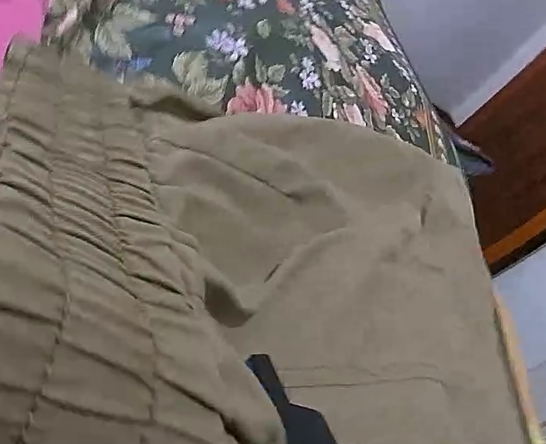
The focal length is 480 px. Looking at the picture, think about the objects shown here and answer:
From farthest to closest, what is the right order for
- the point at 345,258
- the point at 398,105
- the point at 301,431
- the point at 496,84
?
the point at 496,84
the point at 398,105
the point at 345,258
the point at 301,431

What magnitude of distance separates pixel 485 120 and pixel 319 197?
2308 millimetres

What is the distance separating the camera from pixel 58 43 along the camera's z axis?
23.7 cm

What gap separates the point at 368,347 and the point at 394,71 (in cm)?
36.1

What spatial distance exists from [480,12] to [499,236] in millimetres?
993

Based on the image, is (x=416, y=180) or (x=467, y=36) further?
(x=467, y=36)

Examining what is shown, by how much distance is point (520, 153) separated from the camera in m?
2.028

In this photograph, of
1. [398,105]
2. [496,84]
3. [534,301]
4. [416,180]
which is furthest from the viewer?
[496,84]

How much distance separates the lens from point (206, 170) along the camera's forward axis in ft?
0.668

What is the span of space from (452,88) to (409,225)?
7.377ft

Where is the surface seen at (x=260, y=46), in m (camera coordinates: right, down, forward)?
(-0.004, -0.124, 0.324)

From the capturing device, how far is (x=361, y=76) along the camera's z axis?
1.394 ft

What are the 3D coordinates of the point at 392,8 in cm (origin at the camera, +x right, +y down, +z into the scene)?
(53.3, -86.5, 180.2)

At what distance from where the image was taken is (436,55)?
206.1cm

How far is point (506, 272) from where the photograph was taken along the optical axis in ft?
4.537

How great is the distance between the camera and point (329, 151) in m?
0.275

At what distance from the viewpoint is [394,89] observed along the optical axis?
0.471 metres

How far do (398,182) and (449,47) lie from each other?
2.027 meters

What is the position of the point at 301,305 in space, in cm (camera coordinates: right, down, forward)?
(1.3, 3.5, 20.1)

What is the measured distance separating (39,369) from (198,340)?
29 mm

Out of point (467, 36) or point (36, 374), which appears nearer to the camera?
point (36, 374)

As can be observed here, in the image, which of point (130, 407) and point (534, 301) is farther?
point (534, 301)

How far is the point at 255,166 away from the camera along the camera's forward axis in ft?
0.728
